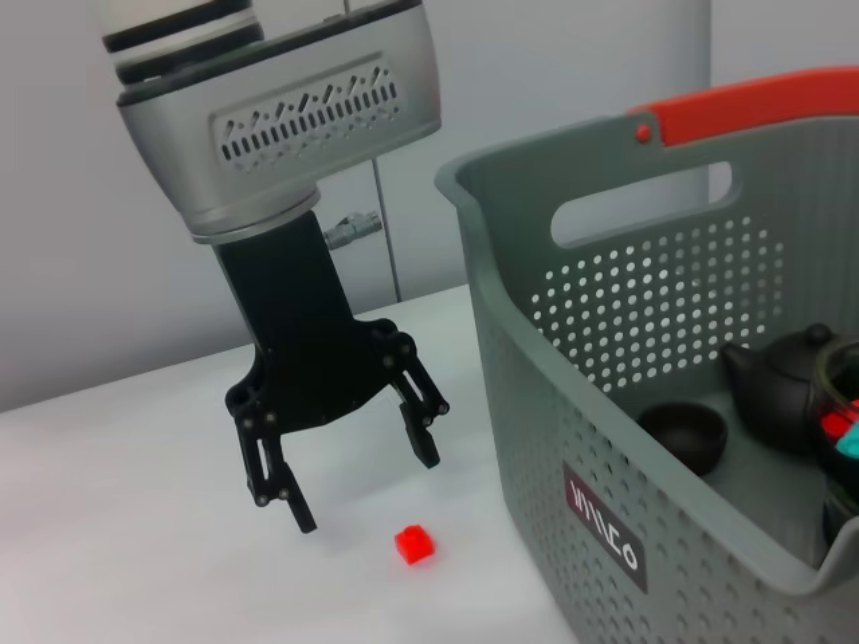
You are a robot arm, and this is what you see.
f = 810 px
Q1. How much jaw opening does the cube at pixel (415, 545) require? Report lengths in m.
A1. 0.019m

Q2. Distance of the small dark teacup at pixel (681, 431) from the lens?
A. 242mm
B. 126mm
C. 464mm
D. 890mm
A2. C.

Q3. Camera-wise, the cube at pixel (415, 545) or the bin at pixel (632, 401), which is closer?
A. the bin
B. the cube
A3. B.

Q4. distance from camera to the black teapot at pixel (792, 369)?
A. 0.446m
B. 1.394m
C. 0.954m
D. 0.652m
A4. A.

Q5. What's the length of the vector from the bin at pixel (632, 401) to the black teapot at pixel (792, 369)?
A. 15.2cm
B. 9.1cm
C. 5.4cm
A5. B.

